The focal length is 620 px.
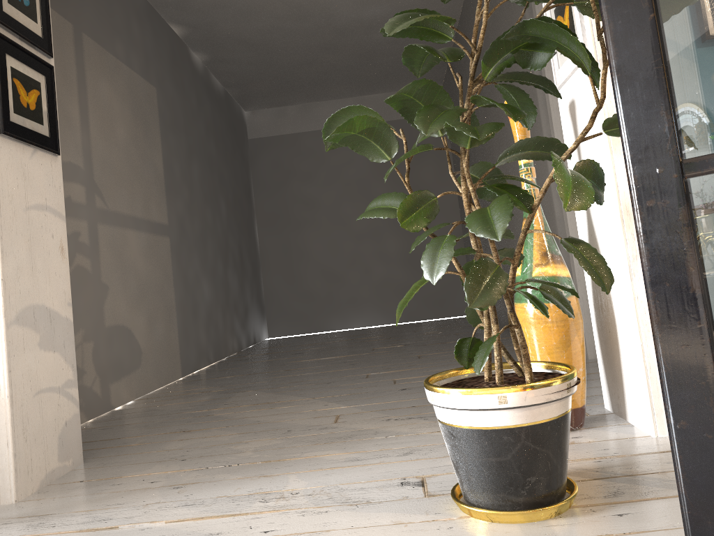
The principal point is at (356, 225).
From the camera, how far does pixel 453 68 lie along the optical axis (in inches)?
270

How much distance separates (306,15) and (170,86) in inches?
54.0

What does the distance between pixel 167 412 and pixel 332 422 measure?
1147 millimetres

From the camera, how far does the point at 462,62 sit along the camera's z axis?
242 inches

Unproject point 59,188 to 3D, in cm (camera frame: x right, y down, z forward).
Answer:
(-116, -14, 240)

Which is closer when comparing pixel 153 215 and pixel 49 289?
pixel 49 289

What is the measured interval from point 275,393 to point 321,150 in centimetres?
504

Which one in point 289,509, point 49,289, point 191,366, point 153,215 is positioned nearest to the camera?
point 289,509

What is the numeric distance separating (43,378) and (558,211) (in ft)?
8.73

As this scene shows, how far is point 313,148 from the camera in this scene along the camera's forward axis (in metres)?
8.11

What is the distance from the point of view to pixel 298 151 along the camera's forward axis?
812cm

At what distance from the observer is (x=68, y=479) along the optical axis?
6.97 feet

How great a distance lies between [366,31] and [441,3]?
800mm

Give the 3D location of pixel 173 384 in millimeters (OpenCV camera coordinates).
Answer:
(-1307, 1126, 4388)

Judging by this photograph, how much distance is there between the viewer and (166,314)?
179 inches

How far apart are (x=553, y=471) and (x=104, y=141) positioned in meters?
3.38

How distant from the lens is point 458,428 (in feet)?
4.50

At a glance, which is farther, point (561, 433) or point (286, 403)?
point (286, 403)

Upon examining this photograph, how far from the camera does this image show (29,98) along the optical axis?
2.24m

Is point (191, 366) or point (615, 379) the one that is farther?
point (191, 366)

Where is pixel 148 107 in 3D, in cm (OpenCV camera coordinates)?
(-158, -90, 469)

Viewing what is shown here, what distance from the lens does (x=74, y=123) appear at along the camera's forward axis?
3.50 m

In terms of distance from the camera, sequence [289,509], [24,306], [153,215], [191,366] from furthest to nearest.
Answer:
[191,366], [153,215], [24,306], [289,509]
